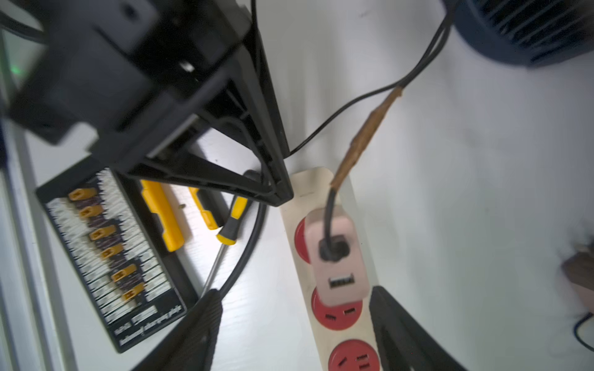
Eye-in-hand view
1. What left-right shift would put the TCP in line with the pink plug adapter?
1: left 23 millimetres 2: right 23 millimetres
2
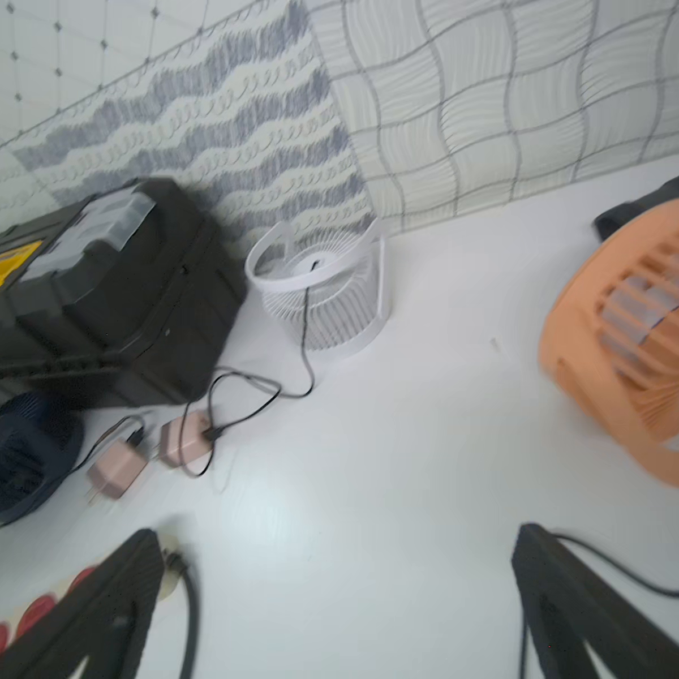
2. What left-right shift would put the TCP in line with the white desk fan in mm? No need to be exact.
left 3 millimetres
